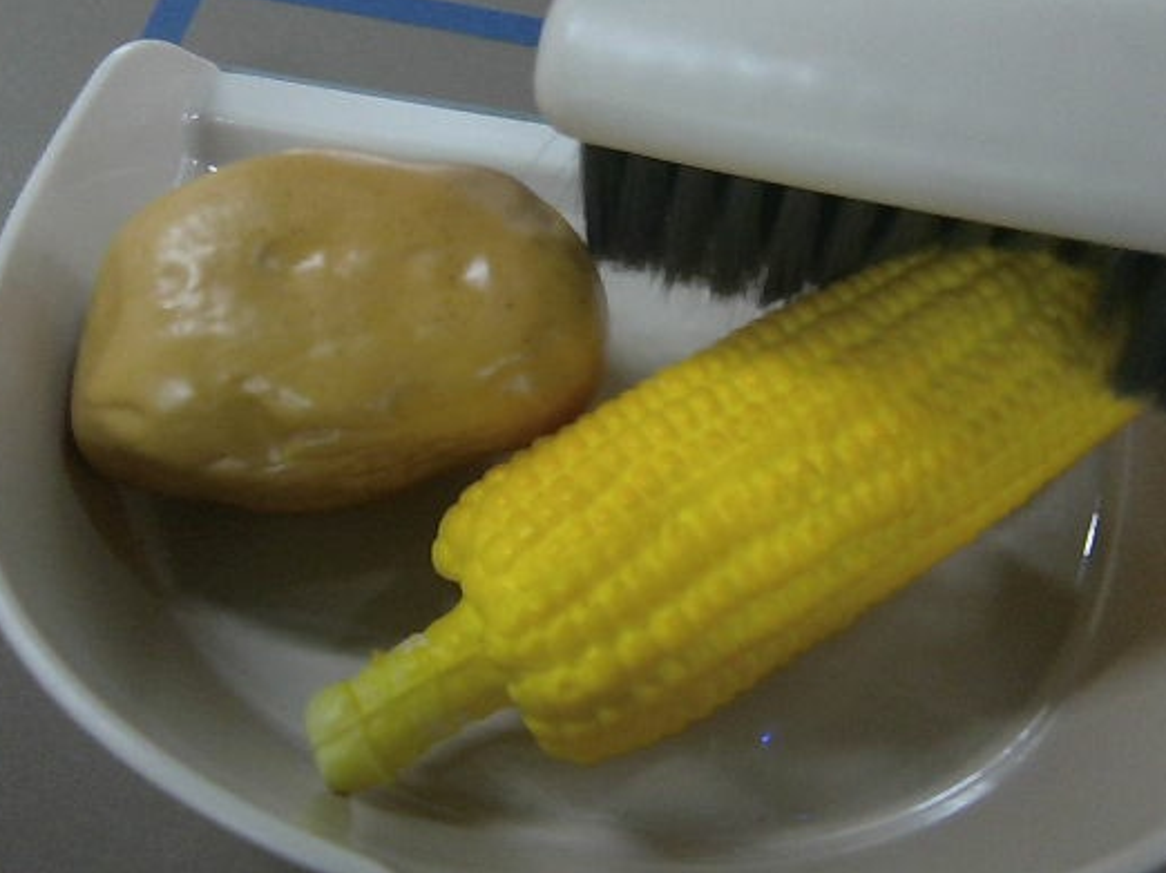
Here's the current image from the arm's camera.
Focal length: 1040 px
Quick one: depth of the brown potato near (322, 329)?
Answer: Roughly 16.4cm
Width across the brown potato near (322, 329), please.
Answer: Roughly 5.9cm
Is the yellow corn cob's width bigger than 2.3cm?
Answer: Yes
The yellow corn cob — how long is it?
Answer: Roughly 13.5cm
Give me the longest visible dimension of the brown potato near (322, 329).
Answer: Roughly 8.7cm
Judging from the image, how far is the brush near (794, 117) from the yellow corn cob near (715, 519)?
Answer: Roughly 5.7cm
